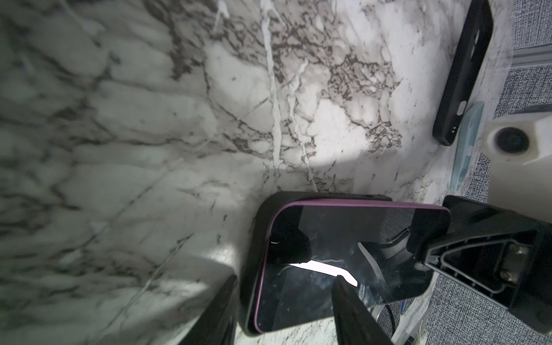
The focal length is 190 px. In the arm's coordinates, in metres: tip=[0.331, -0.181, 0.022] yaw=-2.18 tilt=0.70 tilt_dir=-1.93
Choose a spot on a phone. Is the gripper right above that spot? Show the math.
Phone: at (322, 239)
Spot straight below the gripper: (277, 283)
Offset right in the image: about 0.027 m
Offset up in the image: about 0.015 m
Image right, in the arm's axes = (cos(yaw), sin(yaw)) = (cos(-2.18), sin(-2.18)) = (-0.572, -0.820)
Image up, in the arm's axes = (-sin(yaw), cos(yaw)) = (0.820, -0.572)
Move = offset right * image right + offset up * image up = 0.027 * (-0.572, -0.820) + 0.015 * (0.820, -0.572) = (-0.003, -0.031) m
Target = tip + move = (0.331, -0.181) + (-0.003, -0.031) = (0.328, -0.212) m
Length of the move = sqrt((-0.003)^2 + (-0.031)^2) = 0.031 m
Lined up (within 0.02 m)? 0.031 >= 0.02, so no
